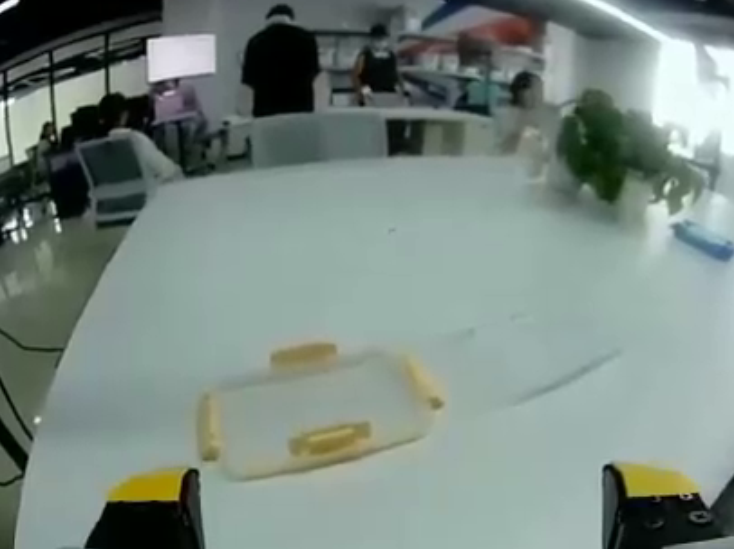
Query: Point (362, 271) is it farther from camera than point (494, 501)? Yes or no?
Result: yes
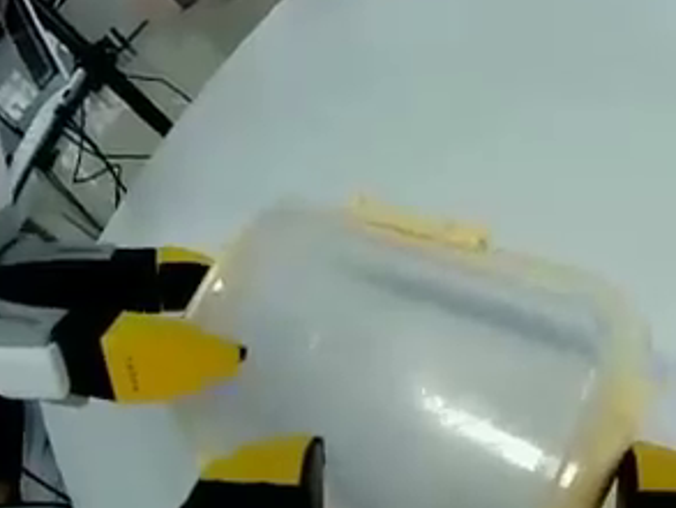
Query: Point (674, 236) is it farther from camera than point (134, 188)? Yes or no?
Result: no
